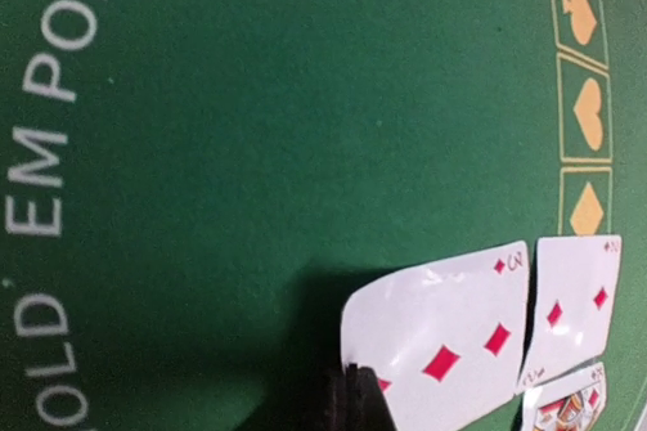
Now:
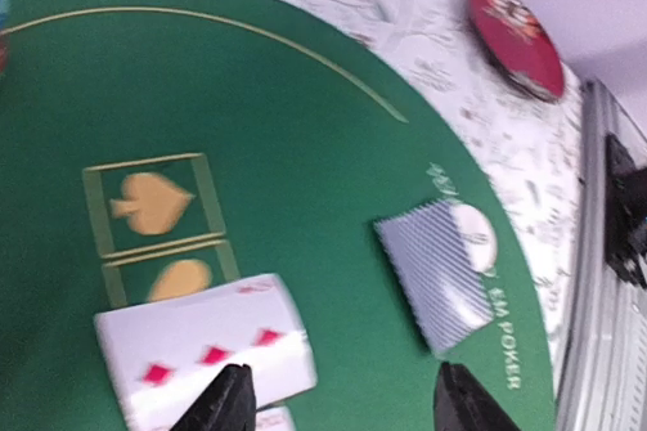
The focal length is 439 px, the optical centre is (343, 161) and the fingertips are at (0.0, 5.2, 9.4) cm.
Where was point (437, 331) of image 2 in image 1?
out of view
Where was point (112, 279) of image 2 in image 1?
[558, 69]
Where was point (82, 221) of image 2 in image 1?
out of view
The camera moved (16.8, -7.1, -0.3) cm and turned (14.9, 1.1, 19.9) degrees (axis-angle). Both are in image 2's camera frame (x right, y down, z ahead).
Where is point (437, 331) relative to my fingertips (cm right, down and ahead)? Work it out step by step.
Same point in image 1: out of view, so can't triangulate
Estimated depth ≈ 23.0 cm
Right of the camera ≈ 5.2 cm
Down from the camera ≈ 9.5 cm
Offset = (right, down, depth) − fingertips = (5.2, 9.5, 23.0) − (0.0, 5.2, 9.4) = (5.2, 4.3, 13.6) cm
Would closing now pinch that exact spot? no
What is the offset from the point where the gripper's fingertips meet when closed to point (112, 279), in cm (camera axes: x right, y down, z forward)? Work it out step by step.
Same point in image 1: (558, 69)
Lens distortion: too large to triangulate
Estimated depth ≈ 16.4 cm
Right of the camera ≈ -9.8 cm
Down from the camera ≈ 5.0 cm
Offset = (right, down, depth) − fingertips = (-9.8, 5.0, 16.4) − (0.0, 5.2, 9.4) = (-9.8, -0.2, 7.0) cm
Would closing now pinch that exact spot? no
